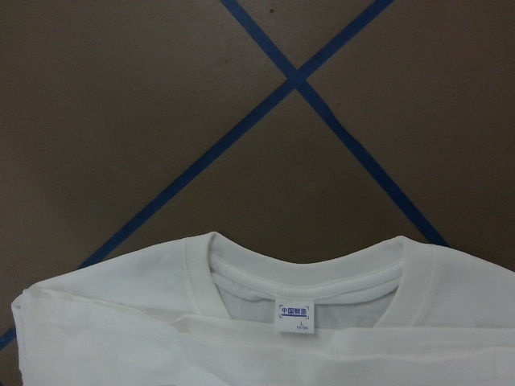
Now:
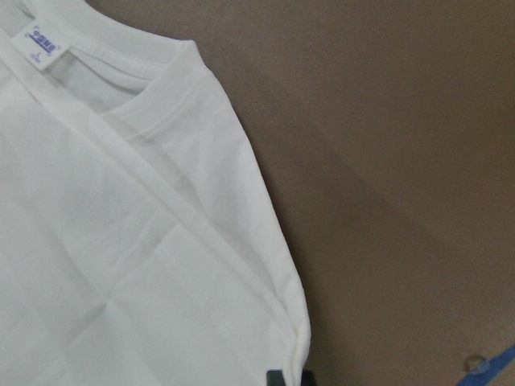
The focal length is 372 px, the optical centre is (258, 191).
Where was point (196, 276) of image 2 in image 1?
out of view
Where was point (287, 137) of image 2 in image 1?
out of view
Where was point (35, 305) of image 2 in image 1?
out of view
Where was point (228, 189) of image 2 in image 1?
out of view
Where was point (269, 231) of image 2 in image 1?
out of view
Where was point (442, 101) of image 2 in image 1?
out of view
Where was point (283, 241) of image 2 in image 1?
out of view
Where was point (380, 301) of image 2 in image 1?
out of view
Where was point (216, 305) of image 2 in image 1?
out of view
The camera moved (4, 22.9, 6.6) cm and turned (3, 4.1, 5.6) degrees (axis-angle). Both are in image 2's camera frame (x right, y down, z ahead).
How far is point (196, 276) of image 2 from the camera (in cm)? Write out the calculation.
Match in image 1: out of view, so can't triangulate
Estimated depth: about 20.4 cm
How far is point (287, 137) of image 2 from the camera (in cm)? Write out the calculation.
Match in image 1: out of view, so can't triangulate
Estimated depth: about 21.5 cm
